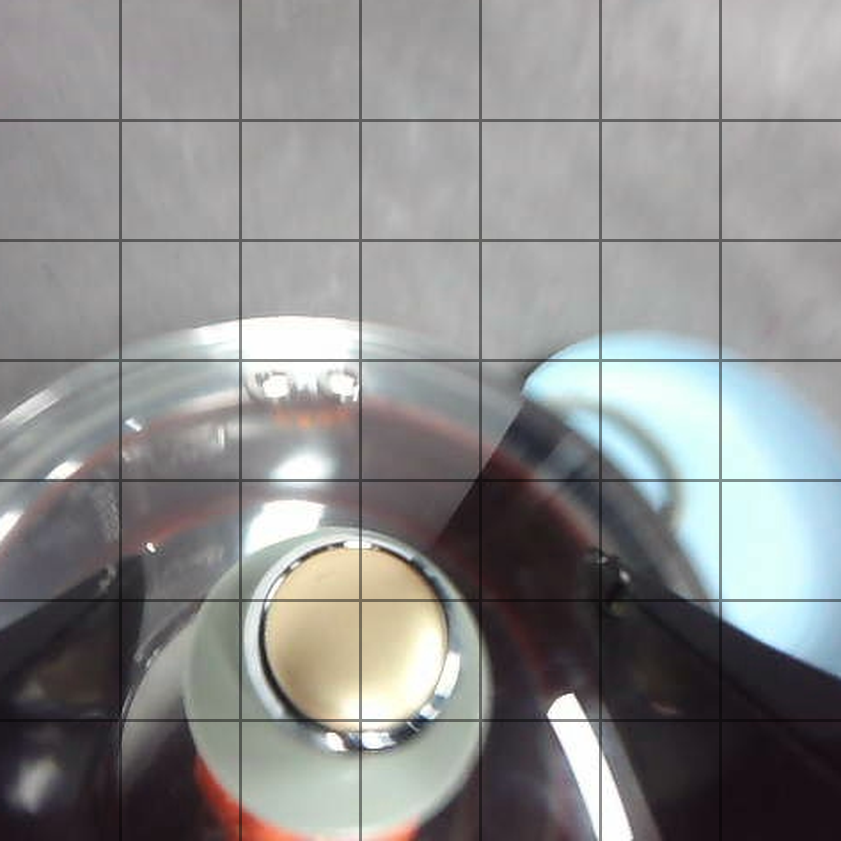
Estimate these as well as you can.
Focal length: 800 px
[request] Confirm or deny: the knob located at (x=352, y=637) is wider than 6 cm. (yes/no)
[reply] no
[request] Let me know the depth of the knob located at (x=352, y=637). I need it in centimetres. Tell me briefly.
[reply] The knob located at (x=352, y=637) is at a depth of 16.9 cm.
